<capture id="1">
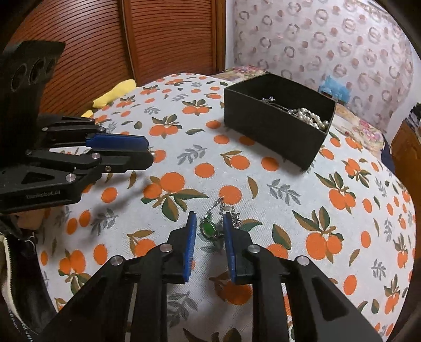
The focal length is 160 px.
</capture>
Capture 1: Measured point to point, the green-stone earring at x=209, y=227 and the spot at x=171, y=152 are 105 mm apart.
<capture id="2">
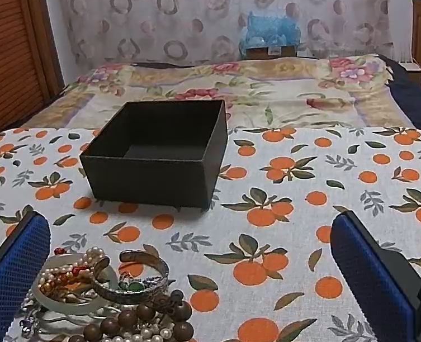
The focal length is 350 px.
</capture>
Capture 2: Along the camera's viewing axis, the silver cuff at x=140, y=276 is 273 mm out.
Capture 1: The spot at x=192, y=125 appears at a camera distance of 223 mm.
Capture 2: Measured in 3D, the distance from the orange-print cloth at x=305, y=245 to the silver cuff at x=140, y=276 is 139 mm.
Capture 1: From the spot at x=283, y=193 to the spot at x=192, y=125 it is 153 mm.
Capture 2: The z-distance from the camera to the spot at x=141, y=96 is 1359 mm.
